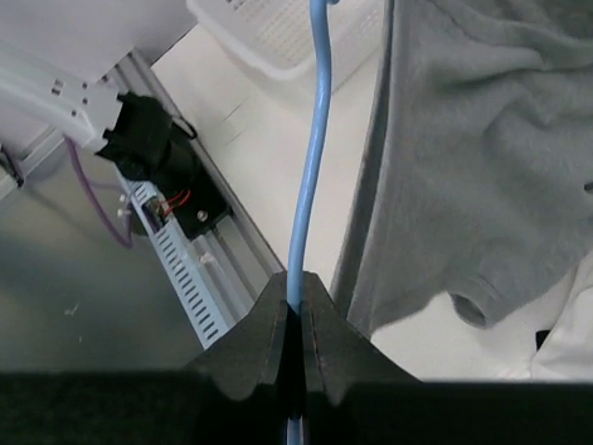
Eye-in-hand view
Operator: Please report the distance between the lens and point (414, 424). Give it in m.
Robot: 0.031m.
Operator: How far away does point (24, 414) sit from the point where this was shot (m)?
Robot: The camera is 0.032m from point (24, 414).
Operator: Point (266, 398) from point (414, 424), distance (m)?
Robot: roughly 0.031m
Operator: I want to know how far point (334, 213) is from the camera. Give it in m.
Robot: 0.563m, roughly.
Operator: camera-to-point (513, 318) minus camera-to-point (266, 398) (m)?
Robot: My estimate is 0.386m.
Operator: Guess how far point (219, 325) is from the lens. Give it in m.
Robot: The camera is 0.569m from point (219, 325).
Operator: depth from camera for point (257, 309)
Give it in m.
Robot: It's 0.110m away.
